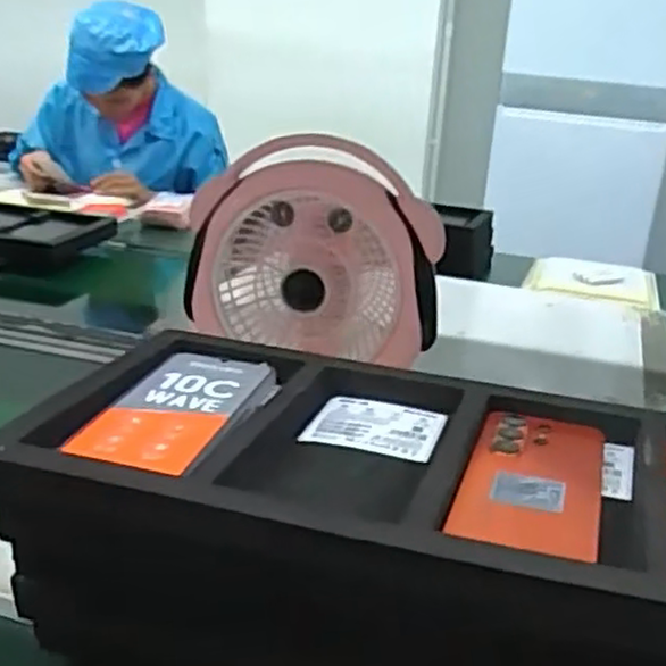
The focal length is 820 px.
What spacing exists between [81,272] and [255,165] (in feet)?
2.26

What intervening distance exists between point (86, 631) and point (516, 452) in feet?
0.93

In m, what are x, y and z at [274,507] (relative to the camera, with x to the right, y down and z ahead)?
(-0.029, 0.087, 0.401)

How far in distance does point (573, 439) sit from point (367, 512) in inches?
7.09

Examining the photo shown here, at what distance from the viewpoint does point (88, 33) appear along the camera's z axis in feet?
5.87

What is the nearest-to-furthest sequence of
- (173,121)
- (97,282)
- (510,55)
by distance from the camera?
1. (97,282)
2. (173,121)
3. (510,55)

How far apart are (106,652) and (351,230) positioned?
455 mm

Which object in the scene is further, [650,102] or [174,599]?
[650,102]

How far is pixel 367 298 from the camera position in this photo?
33.81 inches

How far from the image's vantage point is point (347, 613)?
409mm

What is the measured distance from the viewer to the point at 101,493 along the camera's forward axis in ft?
1.39

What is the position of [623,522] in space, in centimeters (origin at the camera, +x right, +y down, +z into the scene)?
(16.2, 10.6, 44.2)

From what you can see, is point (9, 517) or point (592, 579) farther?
point (9, 517)

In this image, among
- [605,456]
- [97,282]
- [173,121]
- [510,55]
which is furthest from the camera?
[510,55]

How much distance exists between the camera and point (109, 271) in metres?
1.43

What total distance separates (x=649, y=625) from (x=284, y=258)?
575 millimetres

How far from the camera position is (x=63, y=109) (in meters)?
2.01

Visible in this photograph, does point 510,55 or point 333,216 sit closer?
point 333,216

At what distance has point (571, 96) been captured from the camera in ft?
7.35

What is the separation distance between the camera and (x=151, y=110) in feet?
6.50

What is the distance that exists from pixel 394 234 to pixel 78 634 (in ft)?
1.53

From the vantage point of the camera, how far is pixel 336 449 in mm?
511

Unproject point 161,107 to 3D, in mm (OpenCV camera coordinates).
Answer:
(-393, -518, 1984)
